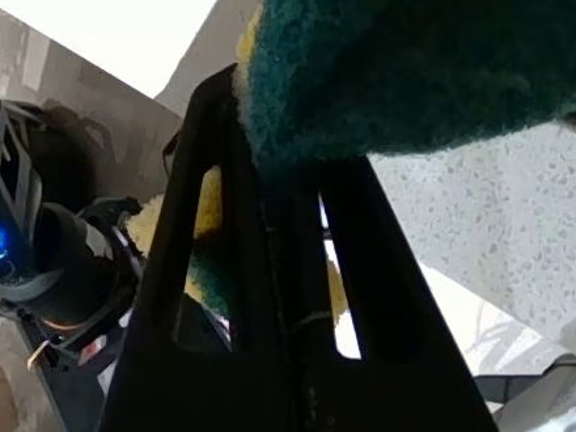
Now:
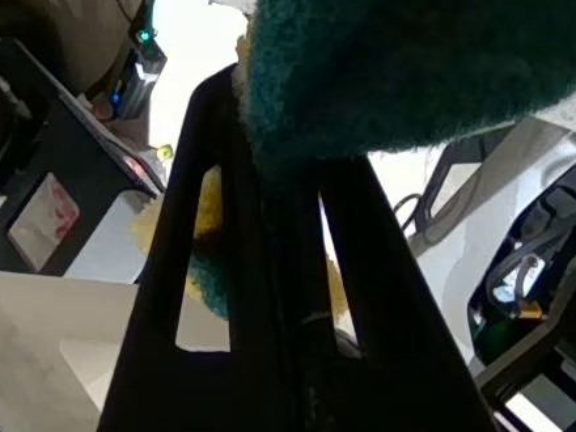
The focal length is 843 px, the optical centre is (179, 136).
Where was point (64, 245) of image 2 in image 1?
hidden
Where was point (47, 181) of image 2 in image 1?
hidden
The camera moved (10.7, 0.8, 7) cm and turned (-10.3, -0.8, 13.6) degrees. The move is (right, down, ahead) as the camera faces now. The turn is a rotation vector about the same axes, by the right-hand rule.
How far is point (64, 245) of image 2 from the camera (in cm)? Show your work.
In image 1: hidden, so can't triangulate
Estimated depth ≈ 59.3 cm
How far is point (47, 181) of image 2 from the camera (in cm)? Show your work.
In image 1: hidden, so can't triangulate
Estimated depth ≈ 62.3 cm
